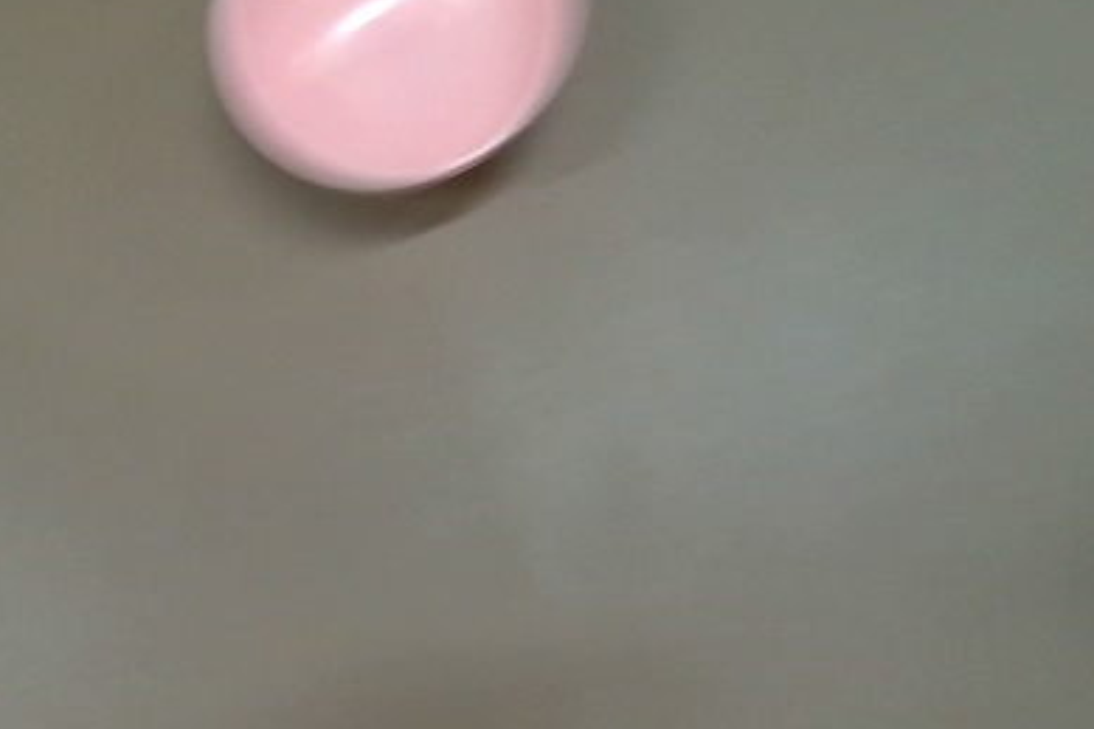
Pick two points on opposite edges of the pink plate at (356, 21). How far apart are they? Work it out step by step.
True size ~ 14.7 cm
Edge pixels: (212, 21), (583, 21)
Size in the image = 583 - 212 = 371 px
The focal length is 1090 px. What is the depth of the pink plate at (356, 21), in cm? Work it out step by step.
Depth = focal length * true size / size in the image = 1090 * 14.7 / 371 = 43.2 cm
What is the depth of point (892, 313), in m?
0.436
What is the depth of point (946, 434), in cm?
43.1
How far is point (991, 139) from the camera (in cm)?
43.1
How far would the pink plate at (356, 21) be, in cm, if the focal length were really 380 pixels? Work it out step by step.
Depth = focal length * true size / size in the image = 380 * 14.7 / 371 = 15.1 cm
